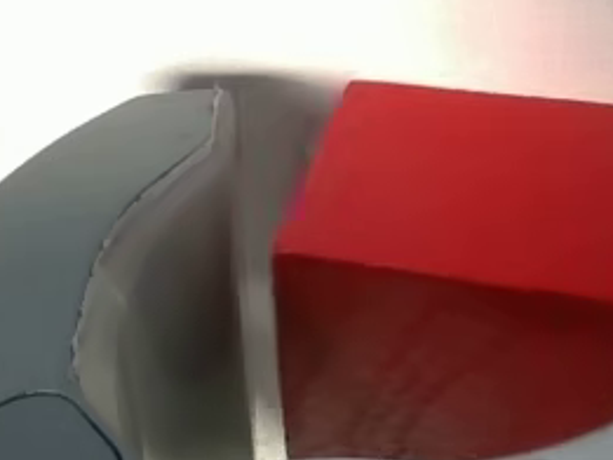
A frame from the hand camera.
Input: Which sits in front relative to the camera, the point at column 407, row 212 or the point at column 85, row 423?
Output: The point at column 85, row 423
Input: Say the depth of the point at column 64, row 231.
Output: 9.0 cm
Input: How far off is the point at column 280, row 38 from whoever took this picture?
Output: 13.2 cm
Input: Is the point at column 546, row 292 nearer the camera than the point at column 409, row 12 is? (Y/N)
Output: Y
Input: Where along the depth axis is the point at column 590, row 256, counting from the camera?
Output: 10.0 cm
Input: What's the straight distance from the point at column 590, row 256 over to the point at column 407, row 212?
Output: 2.0 cm
